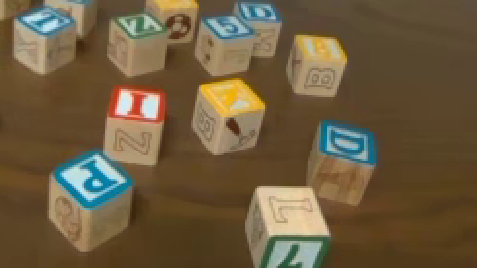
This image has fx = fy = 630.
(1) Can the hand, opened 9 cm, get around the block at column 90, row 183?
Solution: yes
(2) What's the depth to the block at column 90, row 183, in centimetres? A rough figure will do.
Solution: 29 cm
